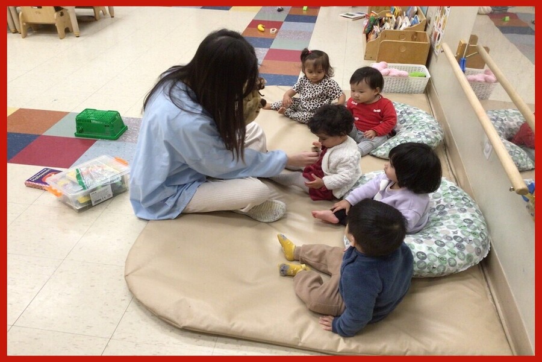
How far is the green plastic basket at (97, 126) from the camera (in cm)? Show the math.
Edges: (75, 122), (127, 126)
True span ≈ 31.2 cm
Span in pixels = √((127 - 75)² + (126 - 122)²) = 52 px
Focal length ≈ 410 px
Distance from the camera = focal length × true span / span in pixels = 410 × 31.2 / 52 = 246.0 cm
